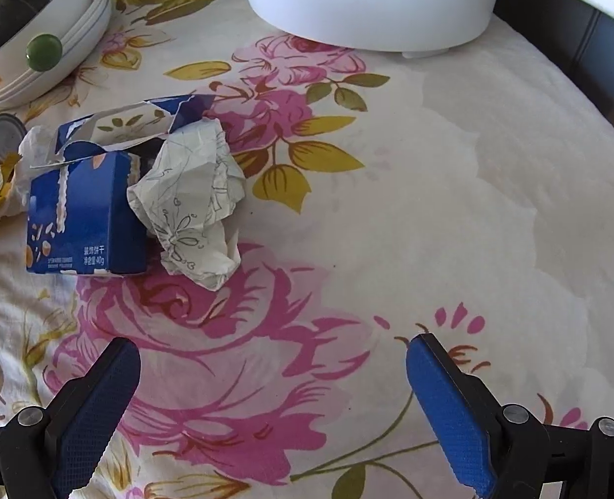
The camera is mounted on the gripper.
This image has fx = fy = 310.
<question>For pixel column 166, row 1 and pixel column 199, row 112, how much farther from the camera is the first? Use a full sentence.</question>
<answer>The front-to-back separation from pixel column 199, row 112 back to pixel column 166, row 1 is 0.125 m.</answer>
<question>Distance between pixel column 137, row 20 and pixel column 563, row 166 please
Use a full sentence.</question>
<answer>The 3D distance between pixel column 137, row 20 and pixel column 563, row 166 comes to 0.388 m.</answer>
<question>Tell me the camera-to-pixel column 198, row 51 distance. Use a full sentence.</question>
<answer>From where the picture was taken, pixel column 198, row 51 is about 0.250 m away.</answer>
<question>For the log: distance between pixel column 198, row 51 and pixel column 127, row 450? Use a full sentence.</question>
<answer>The distance from pixel column 198, row 51 to pixel column 127, row 450 is 0.279 m.</answer>
